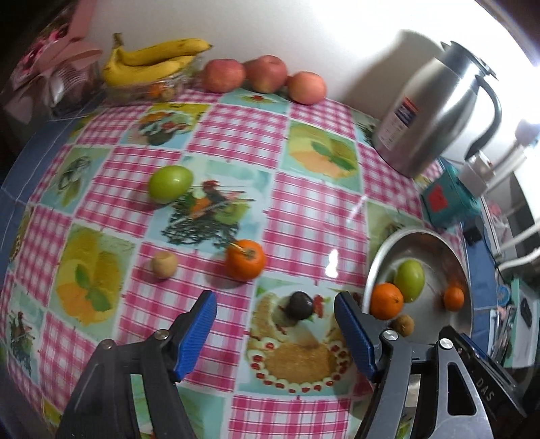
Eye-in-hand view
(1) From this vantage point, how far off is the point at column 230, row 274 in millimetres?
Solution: 176
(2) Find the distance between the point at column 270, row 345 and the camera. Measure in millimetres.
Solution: 173
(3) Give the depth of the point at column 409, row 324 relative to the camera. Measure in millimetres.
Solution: 180
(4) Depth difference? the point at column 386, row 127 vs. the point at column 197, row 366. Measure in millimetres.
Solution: 124
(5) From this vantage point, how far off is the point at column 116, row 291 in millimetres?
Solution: 160
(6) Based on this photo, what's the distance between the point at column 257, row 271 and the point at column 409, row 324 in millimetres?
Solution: 178
